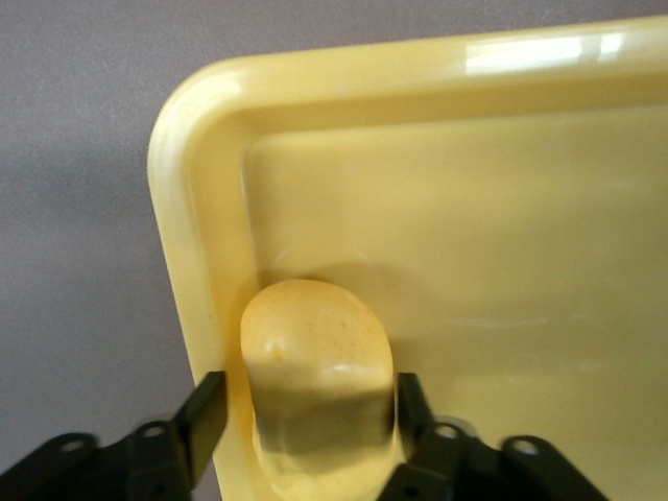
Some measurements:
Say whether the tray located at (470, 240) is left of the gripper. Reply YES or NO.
NO.
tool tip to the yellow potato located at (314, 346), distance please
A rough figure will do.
4 cm away.
